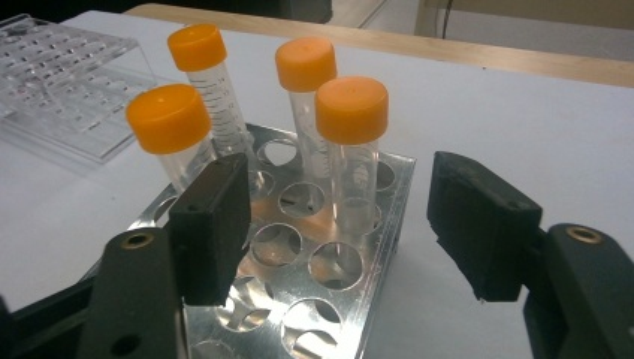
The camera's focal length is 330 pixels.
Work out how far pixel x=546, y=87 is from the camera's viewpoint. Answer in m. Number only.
0.310
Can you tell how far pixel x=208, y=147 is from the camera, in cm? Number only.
8.5
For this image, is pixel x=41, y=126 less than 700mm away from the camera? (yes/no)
yes
